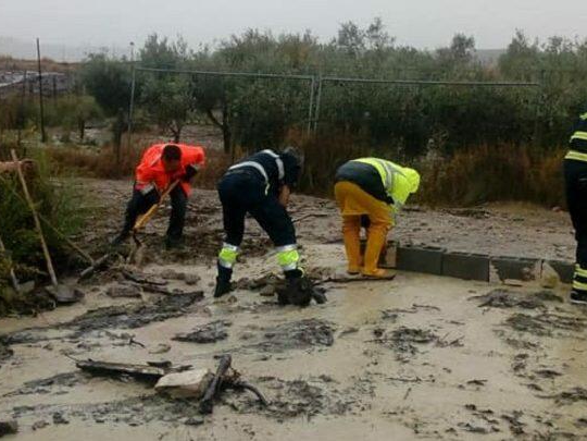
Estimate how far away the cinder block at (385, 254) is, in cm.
890.6
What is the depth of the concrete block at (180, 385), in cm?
516.4
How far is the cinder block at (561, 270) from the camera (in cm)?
807.0
